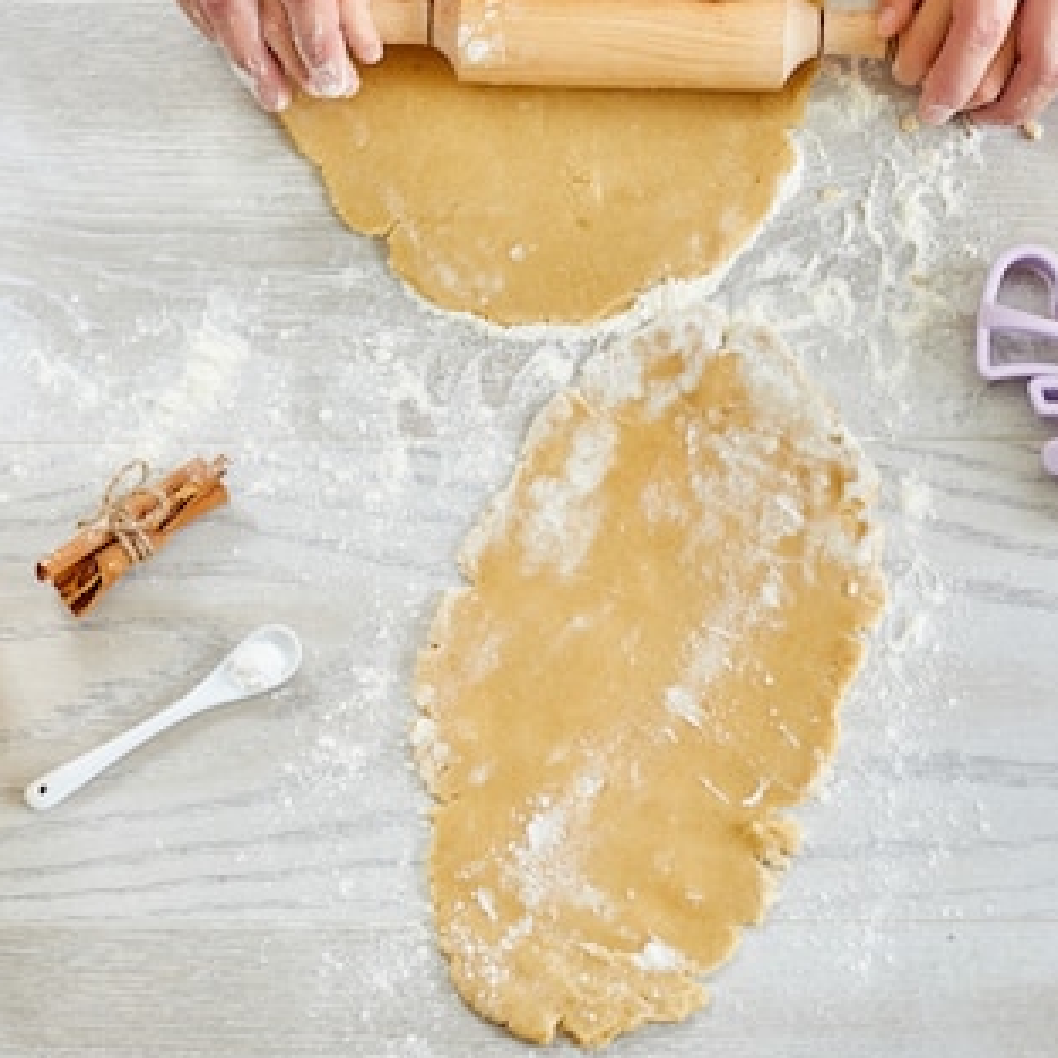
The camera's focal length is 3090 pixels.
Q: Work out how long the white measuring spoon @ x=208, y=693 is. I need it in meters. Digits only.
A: 0.13
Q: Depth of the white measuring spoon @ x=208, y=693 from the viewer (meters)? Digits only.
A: 1.28
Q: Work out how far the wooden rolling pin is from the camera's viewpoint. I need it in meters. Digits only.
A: 1.28
